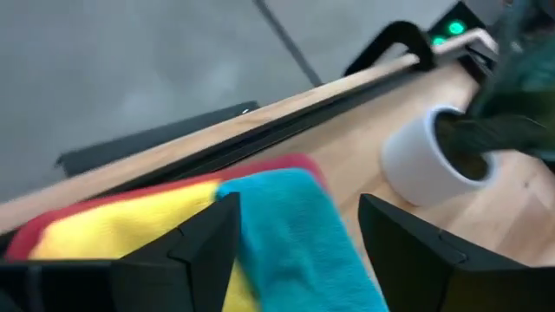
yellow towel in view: 1
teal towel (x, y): x=298, y=227
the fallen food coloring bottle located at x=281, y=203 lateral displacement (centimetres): not in the image
